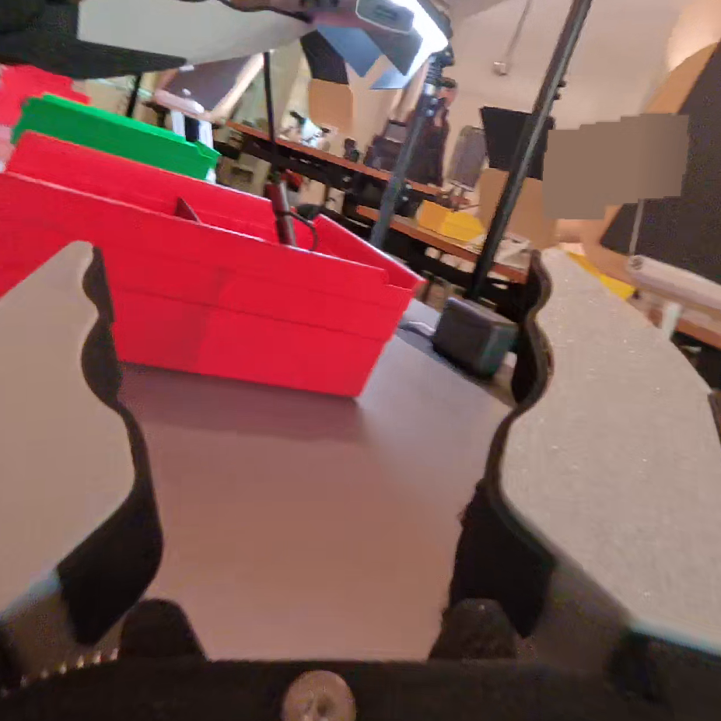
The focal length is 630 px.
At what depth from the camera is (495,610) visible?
0.068 metres

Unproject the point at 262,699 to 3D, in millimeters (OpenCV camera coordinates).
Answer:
(-8, 27, 54)

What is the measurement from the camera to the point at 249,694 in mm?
54

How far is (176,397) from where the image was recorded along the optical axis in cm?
37.7

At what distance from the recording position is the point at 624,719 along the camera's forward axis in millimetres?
56

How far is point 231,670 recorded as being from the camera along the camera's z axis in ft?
0.184

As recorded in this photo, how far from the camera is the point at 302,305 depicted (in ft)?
1.358

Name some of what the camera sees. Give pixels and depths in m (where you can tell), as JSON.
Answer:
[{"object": "black rod stand", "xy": [552, 84], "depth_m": 1.652}, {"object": "thin dark cable", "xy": [316, 235]}, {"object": "green bin", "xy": [112, 132], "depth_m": 0.860}]

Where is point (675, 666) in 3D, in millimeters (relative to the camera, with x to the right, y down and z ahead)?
(28, 27, 64)

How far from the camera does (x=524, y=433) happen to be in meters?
0.084

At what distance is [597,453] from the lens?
82 millimetres
